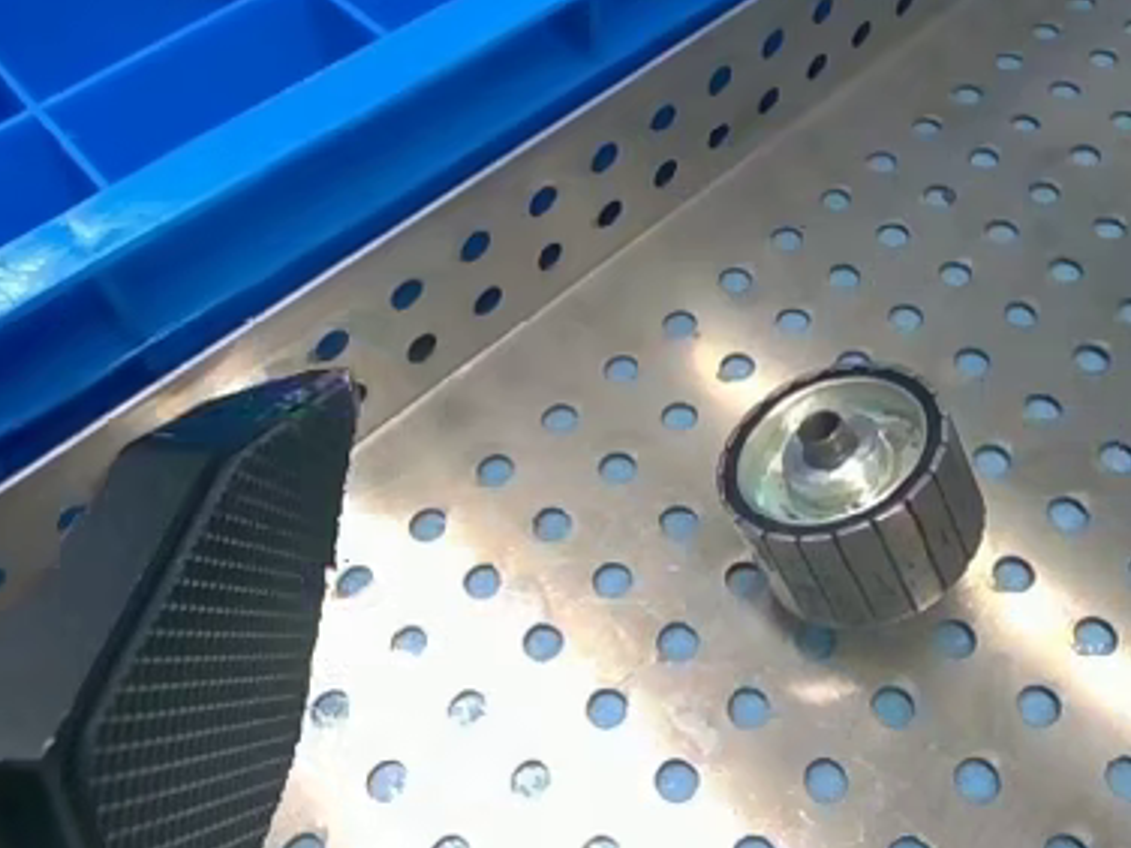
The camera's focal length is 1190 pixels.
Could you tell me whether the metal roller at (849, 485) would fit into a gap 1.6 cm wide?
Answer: No.
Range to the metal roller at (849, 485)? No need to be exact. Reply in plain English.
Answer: The metal roller at (849, 485) lies at roughly 18 cm from the camera.
